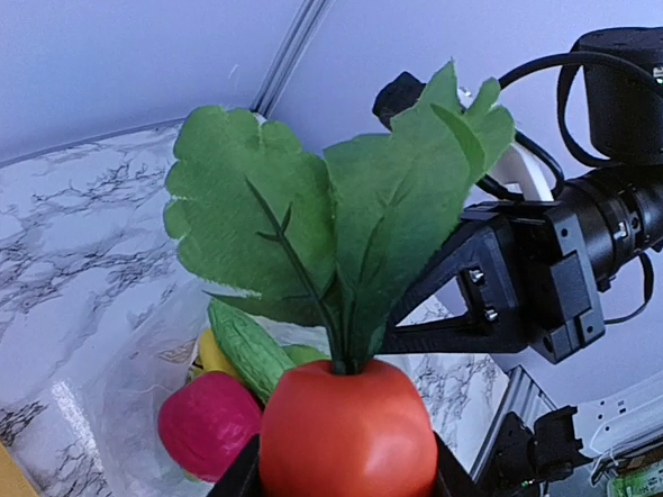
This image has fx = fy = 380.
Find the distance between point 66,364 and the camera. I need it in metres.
That's 0.293 metres.
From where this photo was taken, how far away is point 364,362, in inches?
Somewhere near 3.2 inches.
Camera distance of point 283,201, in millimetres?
Around 93 millimetres.
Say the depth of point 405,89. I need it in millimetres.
154 millimetres from the camera.
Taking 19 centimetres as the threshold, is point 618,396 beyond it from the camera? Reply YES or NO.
YES
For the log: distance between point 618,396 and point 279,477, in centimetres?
~45.8 centimetres
